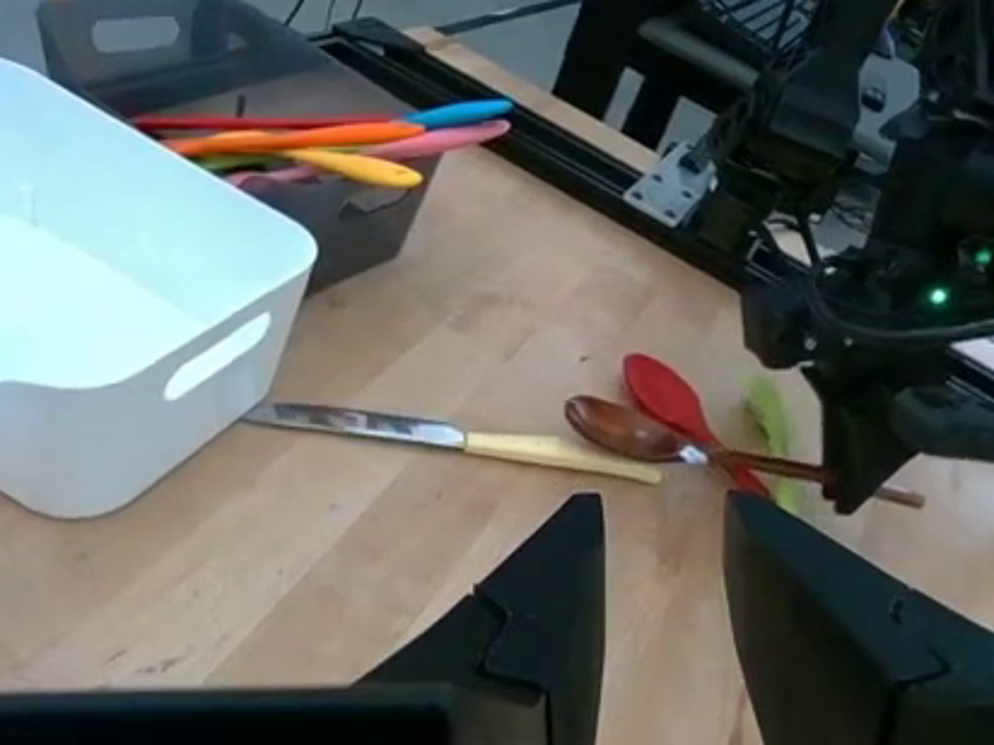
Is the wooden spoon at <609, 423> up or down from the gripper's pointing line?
Down
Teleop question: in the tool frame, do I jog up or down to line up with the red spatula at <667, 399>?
Down
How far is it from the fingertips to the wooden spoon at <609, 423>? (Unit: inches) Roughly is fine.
13 in
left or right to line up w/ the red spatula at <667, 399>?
Right
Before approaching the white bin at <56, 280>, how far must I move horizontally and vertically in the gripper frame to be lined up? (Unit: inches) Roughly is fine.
Left: 10 in / down: 1 in
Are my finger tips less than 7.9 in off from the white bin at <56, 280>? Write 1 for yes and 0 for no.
0
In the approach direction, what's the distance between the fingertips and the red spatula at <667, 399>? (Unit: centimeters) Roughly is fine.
34 cm
